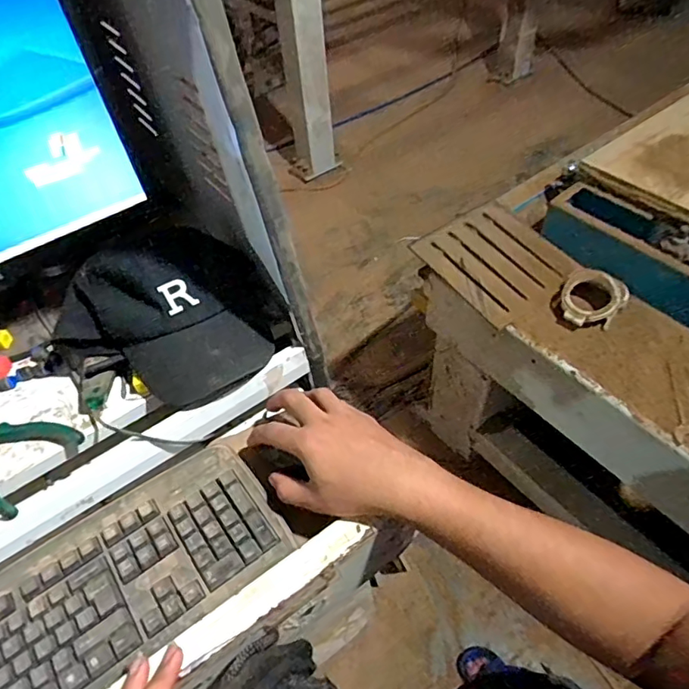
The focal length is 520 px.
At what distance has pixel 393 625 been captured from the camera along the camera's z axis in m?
1.398

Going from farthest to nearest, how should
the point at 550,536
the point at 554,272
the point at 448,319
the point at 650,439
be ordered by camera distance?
the point at 448,319
the point at 554,272
the point at 650,439
the point at 550,536

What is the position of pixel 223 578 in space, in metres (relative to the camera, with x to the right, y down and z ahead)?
(-0.110, 0.214, 0.468)

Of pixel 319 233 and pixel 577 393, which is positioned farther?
pixel 319 233

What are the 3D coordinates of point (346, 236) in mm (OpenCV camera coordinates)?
(8, -493, 2425)

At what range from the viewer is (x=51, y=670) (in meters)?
0.428

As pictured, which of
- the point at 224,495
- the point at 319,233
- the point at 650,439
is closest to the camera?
the point at 224,495

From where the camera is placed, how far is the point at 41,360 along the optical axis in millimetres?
604

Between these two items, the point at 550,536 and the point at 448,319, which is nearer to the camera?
the point at 550,536

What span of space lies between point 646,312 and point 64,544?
3.710ft

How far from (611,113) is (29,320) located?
8.243 ft

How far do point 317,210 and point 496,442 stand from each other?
1.395 m

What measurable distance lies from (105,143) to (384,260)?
1.825 meters

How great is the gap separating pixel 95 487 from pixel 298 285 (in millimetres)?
292

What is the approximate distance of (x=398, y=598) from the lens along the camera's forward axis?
1.440 meters

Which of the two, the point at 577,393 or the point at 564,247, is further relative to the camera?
the point at 564,247

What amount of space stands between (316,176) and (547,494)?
197.6 cm

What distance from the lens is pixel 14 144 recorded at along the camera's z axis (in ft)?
1.837

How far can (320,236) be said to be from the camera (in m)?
2.394

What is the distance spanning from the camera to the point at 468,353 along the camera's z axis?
4.442 ft

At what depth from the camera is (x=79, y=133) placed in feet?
1.896

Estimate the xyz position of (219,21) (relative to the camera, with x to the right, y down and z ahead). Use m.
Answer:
(-0.087, -0.225, 0.375)

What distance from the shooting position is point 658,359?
1028mm
